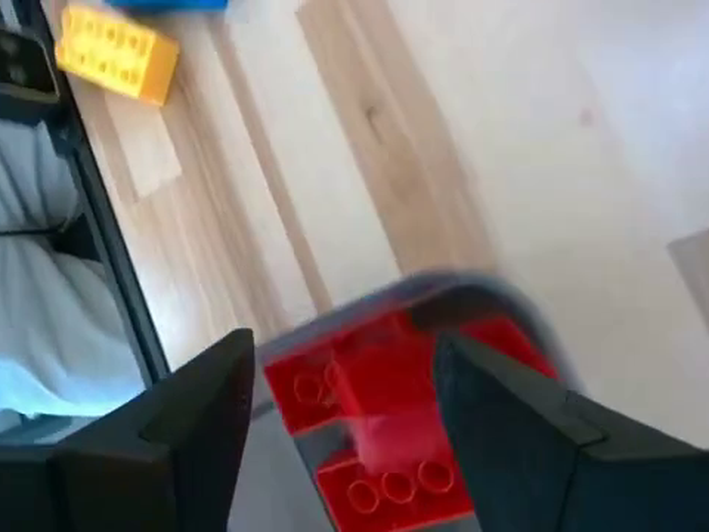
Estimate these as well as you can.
how far should the hand go to the side and up or down to be in front of the glossy studded orange block @ (114, 52) 10.3 cm left, then 7.3 cm up
In gripper-forward terms, how far away is the glossy studded orange block @ (114, 52) from the tips? 16.1 cm
